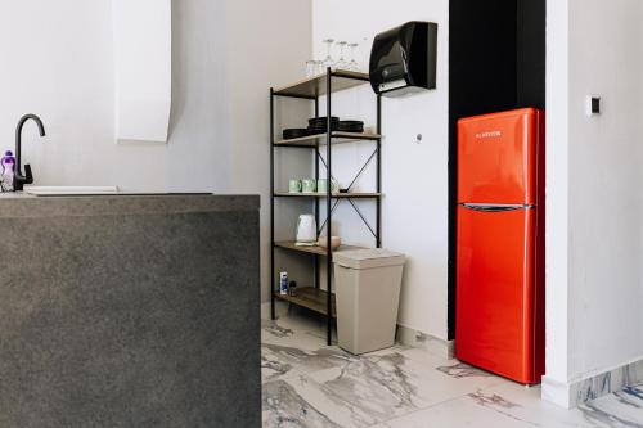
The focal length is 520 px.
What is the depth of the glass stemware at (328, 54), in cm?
375.2
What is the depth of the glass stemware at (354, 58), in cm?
363.9
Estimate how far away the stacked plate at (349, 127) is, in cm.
341.8
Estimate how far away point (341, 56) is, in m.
3.67
